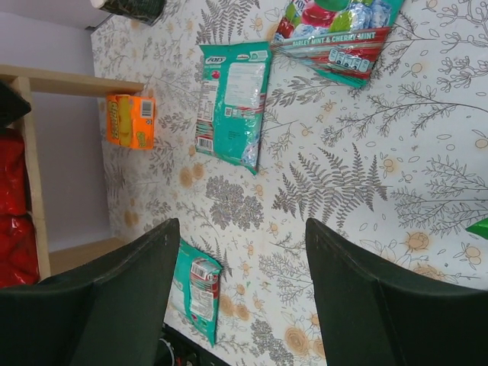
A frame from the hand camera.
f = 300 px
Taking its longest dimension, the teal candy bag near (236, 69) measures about 16.6 centimetres.
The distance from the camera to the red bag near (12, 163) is 49.3 centimetres.
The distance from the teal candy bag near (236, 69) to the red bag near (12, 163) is 40.4 centimetres.
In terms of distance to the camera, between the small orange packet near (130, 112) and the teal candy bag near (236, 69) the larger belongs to the small orange packet.
